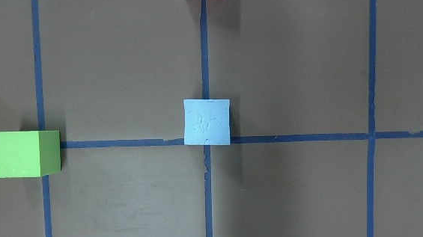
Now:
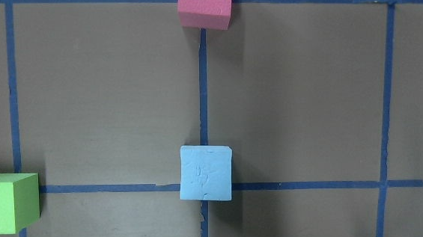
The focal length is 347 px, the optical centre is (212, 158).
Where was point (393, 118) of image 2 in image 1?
[378, 74]
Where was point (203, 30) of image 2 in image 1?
[203, 0]
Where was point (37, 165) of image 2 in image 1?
[58, 124]
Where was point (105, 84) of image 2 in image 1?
[118, 50]
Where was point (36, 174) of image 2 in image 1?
[57, 131]
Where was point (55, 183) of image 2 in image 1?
[74, 139]
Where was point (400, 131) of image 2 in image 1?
[385, 87]
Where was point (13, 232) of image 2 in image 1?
[39, 175]
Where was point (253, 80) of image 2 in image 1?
[249, 43]
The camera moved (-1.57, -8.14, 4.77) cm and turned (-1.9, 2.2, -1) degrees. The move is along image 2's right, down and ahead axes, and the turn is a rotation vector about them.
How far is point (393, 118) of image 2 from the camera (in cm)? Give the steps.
Match in image 1: (378, 74)
Lens distortion: small
Corrected for the turn = (378, 74) rotated by (1.9, -2.2, 1) degrees = (365, 66)
Disparity in y = 66 - 118 = -52 px
Pixels from centre = 66 - 158 = -92 px
Depth = (focal length * move down - pixels from centre * move ahead) / disparity = (347 * (-8.14) - (-92) * 4.77) / (-52) = (-2824.58 - (-438.84)) / (-52) = -2385.74 / (-52) = 45.9 cm
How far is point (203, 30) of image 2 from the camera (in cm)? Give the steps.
Match in image 1: (203, 0)
Lens distortion: small
Corrected for the turn = (203, 0) rotated by (1.9, -2.2, 1) degrees = (192, -15)
Disparity in y = -15 - 30 = -45 px
Pixels from centre = -15 - 158 = -173 px
Depth = (focal length * move down - pixels from centre * move ahead) / disparity = (347 * (-8.14) - (-173) * 4.77) / (-45) = (-2824.58 - (-825.21)) / (-45) = -1999.37 / (-45) = 44.4 cm
